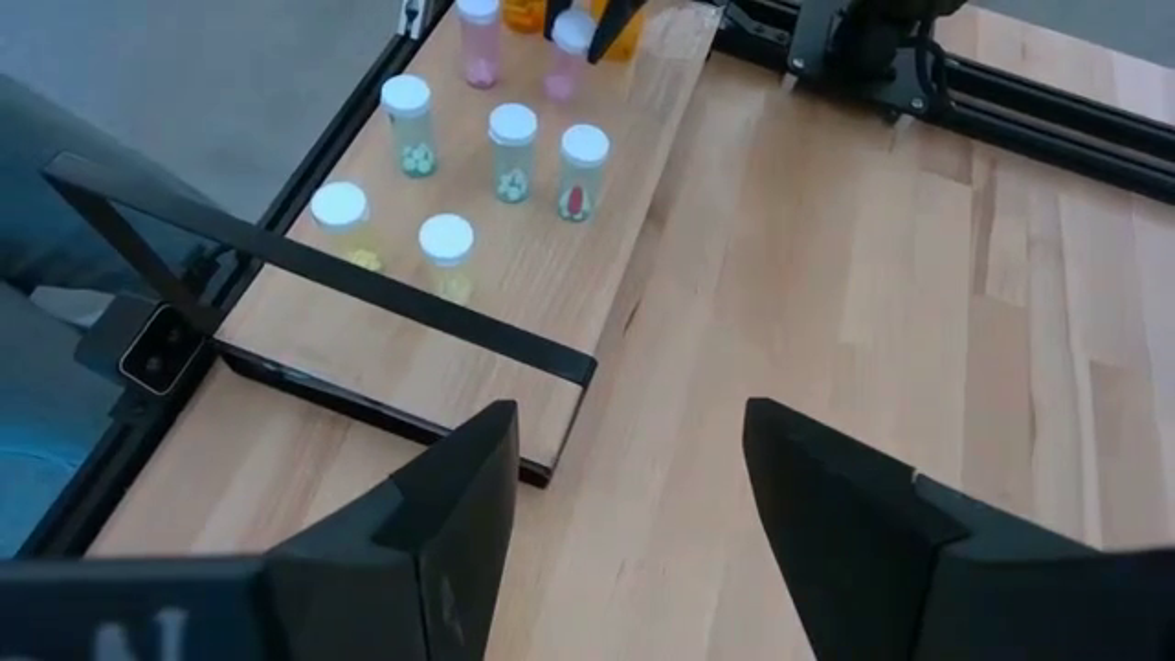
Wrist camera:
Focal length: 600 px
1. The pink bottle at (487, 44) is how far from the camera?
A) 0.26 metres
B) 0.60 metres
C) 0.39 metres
C) 0.39 metres
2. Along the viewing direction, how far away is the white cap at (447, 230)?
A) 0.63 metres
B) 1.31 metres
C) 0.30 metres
C) 0.30 metres
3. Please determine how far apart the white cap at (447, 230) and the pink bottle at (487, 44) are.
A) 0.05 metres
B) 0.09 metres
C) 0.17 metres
C) 0.17 metres
